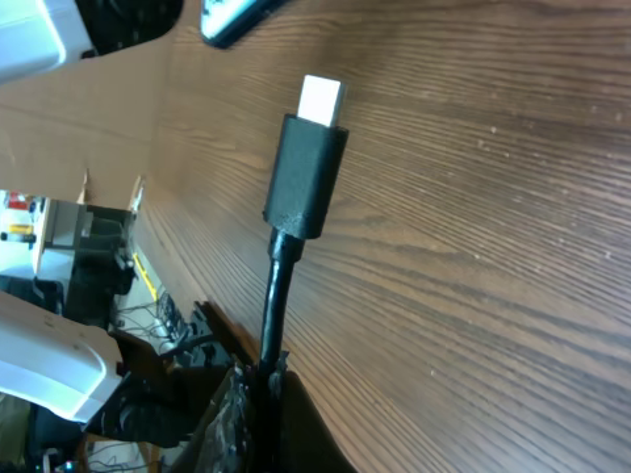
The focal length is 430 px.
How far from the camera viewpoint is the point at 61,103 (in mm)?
718

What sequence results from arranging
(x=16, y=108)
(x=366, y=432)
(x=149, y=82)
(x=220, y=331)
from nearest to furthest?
(x=366, y=432), (x=220, y=331), (x=16, y=108), (x=149, y=82)

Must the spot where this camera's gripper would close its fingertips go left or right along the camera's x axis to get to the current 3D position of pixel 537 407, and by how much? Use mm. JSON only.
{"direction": "right", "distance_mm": 130}

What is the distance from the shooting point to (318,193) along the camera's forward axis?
75 millimetres

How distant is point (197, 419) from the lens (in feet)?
1.240

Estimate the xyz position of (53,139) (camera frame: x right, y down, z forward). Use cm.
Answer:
(-47.8, -17.6, 72.9)

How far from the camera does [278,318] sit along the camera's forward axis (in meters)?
0.089

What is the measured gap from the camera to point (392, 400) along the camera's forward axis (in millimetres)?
319

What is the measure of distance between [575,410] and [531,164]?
0.135 m

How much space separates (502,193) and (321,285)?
17.6 centimetres

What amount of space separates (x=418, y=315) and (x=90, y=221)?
3.221 metres

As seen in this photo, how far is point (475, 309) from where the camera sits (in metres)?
0.278

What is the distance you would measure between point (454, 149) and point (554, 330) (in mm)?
130

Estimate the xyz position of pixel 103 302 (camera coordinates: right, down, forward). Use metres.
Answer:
(-1.666, 0.522, 3.195)

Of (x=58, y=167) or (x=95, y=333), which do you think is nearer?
(x=95, y=333)

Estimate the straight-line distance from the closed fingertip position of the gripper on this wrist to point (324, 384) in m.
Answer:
0.299

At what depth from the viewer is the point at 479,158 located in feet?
0.939

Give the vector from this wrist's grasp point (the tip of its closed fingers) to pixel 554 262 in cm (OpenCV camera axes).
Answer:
(13.9, -2.0, 15.2)

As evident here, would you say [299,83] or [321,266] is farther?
[299,83]

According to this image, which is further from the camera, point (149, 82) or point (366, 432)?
point (149, 82)

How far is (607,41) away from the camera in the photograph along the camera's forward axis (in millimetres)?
238

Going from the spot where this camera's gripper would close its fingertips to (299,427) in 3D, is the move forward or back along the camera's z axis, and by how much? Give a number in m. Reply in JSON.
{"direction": "back", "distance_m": 0.028}

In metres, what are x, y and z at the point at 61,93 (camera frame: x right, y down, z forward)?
(-0.453, -0.255, 0.714)

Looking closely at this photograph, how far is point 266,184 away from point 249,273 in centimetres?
10.5

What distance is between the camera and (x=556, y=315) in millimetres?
242

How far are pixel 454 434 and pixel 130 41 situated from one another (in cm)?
31.5

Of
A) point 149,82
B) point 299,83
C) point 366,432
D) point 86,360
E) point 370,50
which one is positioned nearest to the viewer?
point 86,360
